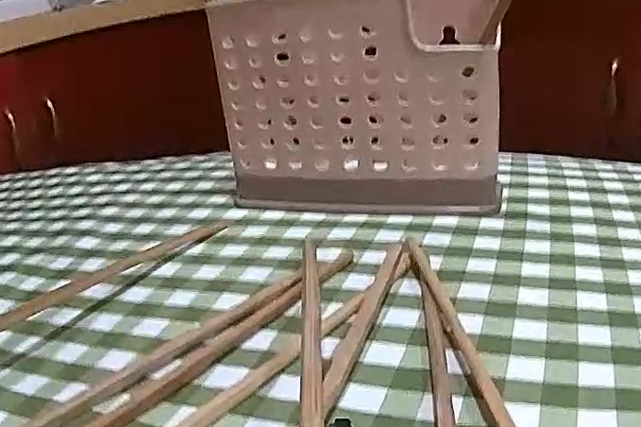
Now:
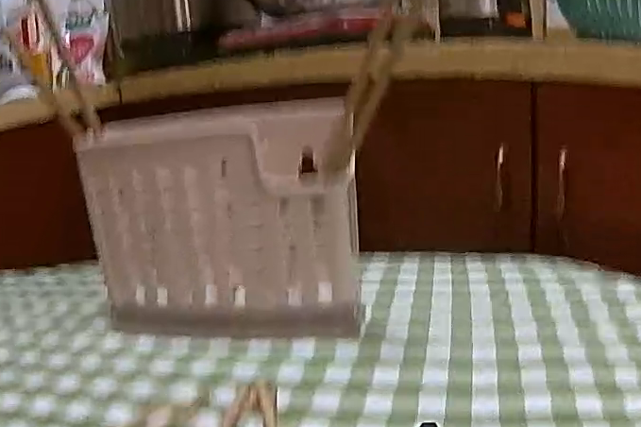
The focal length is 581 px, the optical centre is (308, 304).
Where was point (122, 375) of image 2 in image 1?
[254, 240]
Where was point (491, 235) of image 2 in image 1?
[604, 141]
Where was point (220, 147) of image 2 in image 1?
[368, 5]
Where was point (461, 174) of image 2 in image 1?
[574, 81]
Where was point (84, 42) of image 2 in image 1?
out of view
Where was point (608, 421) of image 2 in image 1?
out of view
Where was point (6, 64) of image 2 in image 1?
out of view
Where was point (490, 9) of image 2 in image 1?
out of view
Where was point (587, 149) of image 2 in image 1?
out of view
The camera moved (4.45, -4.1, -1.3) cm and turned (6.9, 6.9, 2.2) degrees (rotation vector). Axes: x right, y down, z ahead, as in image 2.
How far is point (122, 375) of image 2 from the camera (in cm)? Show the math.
In image 1: (254, 240)
Lens distortion: too large to triangulate
Depth by eye ≈ 36.1 cm
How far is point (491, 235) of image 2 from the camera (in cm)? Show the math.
In image 1: (604, 141)
Lens distortion: too large to triangulate
Depth by eye ≈ 67.2 cm
